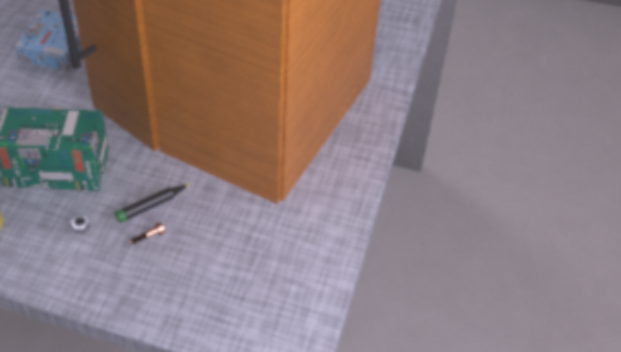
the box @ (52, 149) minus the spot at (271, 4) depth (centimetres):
16
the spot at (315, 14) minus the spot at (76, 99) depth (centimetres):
-24
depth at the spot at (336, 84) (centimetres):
103
